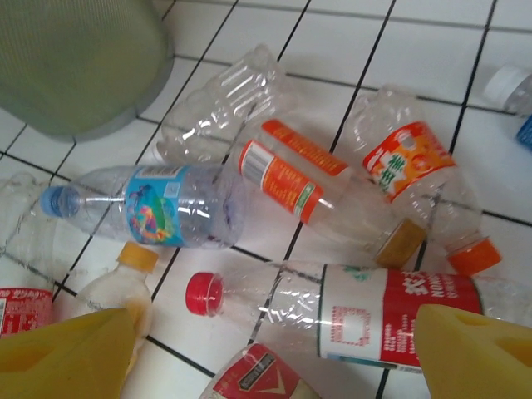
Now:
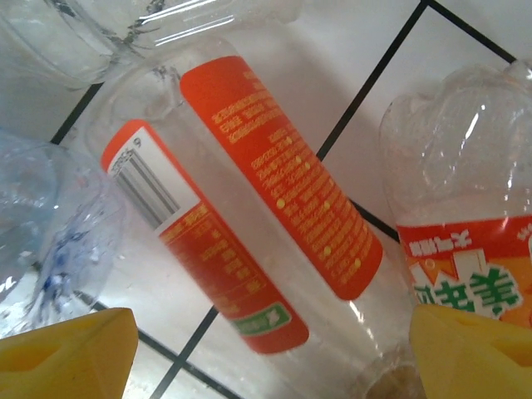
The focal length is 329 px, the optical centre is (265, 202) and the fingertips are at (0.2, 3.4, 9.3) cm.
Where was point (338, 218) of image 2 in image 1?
[323, 154]
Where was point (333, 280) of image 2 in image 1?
[326, 169]
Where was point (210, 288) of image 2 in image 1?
[284, 192]
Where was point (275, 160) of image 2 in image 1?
[296, 141]
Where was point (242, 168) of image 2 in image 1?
[285, 143]
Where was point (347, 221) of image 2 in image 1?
[328, 155]
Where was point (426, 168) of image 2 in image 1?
[362, 134]
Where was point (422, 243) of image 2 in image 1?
[370, 162]
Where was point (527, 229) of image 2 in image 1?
[397, 134]
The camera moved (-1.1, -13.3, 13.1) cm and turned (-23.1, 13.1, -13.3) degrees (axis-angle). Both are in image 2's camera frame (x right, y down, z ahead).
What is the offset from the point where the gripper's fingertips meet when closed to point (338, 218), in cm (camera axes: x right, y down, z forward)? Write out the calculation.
Match in image 1: (323, 154)
Lens distortion: small
Without the rotation = (323, 154) rotated by (23.1, -13.1, 13.3) degrees = (277, 13)
Parallax in y = 13 - 218 = -205 px
Pixels from centre = 13 - 202 = -189 px
Depth = (focal length * move down - pixels from centre * move ahead) / parallax = (329 * (-13.3) - (-189) * 13.1) / (-205) = (-4375.7 - (-2475.9)) / (-205) = -1899.8 / (-205) = 9.3 cm
Right of the camera = (x - centre x) * depth / focal length = (338 - 265) * 9.3 / 329 = 2.1 cm
Down from the camera = (y - centre y) * depth / focal length = (218 - 202) * 9.3 / 329 = 0.5 cm
From the fingertips = (right, down, depth) - fingertips = (2.1, 0.5, 9.3) - (0.2, 3.4, 9.3) = (1.9, -2.9, 0.0) cm
Would the fingertips close on that exact spot? no
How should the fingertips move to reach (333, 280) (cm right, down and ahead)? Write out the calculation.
Match in image 1: (326, 169)
Lens distortion: small
Without the rotation = (326, 169) rotated by (23.1, -13.1, 13.3) degrees = (276, 32)
Parallax in y = 32 - 280 = -248 px
Pixels from centre = 32 - 202 = -170 px
Depth = (focal length * move down - pixels from centre * move ahead) / parallax = (329 * (-13.3) - (-170) * 13.1) / (-248) = (-4375.7 - (-2227)) / (-248) = -2148.7 / (-248) = 8.7 cm
Right of the camera = (x - centre x) * depth / focal length = (333 - 265) * 8.7 / 329 = 1.8 cm
Down from the camera = (y - centre y) * depth / focal length = (280 - 202) * 8.7 / 329 = 2.1 cm
From the fingertips = (right, down, depth) - fingertips = (1.8, 2.1, 8.7) - (0.2, 3.4, 9.3) = (1.6, -1.3, -0.6) cm
Would the fingertips close on that exact spot? maybe
